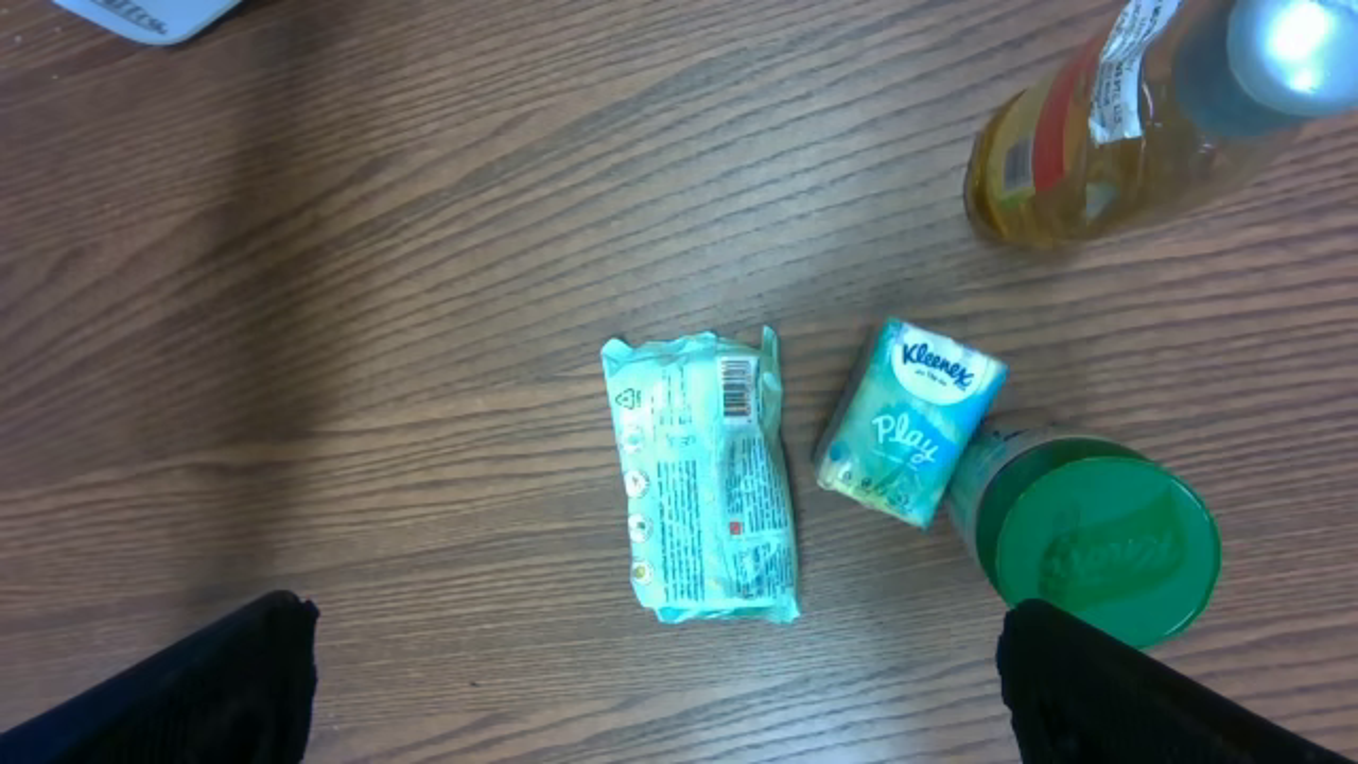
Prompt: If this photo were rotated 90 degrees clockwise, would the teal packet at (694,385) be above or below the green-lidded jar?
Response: Above.

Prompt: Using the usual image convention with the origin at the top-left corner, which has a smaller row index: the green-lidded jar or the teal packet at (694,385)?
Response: The teal packet.

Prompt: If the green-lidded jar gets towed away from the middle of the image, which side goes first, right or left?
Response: Right.

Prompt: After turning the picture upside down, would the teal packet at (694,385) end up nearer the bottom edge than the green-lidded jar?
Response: Yes.

